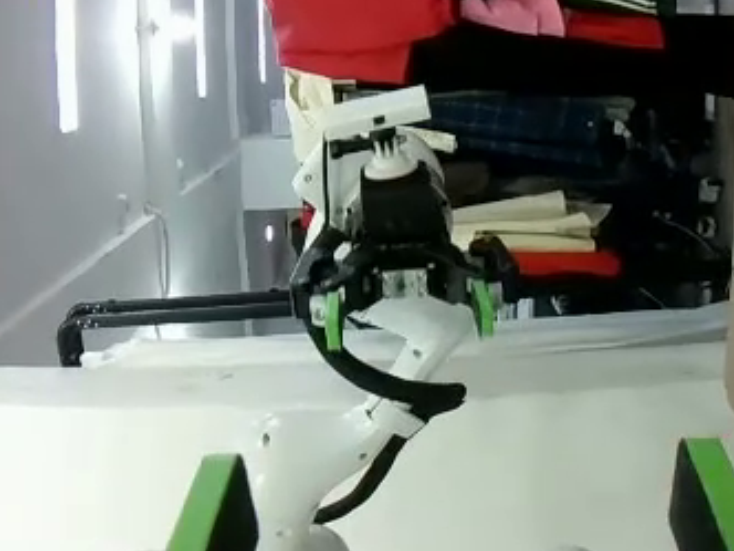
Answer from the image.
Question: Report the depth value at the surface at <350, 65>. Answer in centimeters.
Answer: 177.1 cm from the camera.

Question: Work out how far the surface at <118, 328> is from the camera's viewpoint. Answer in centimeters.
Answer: I'd say 238.3 cm.

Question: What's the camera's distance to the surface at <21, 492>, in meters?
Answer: Looks like 1.951 m.

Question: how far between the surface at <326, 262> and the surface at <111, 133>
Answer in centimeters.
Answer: 315.5 cm or so.

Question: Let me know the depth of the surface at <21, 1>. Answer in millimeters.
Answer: 2520 mm or so.

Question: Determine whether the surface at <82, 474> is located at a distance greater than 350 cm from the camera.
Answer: no

